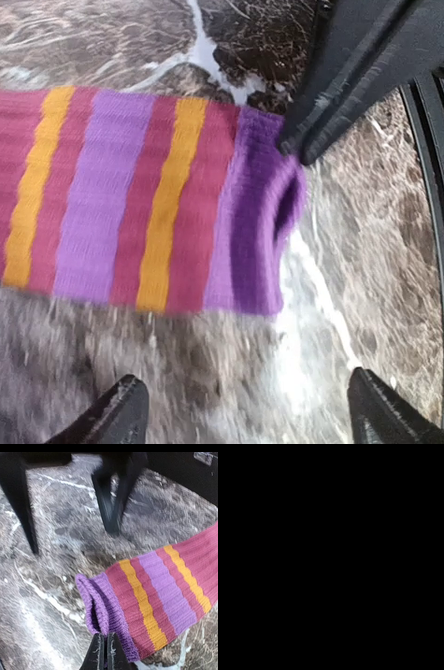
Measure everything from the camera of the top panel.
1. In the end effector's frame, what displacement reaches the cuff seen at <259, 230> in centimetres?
To touch the cuff seen at <259, 230>, the robot must shift its gripper 0.3 centimetres right, 4.0 centimetres up and 3.5 centimetres forward.
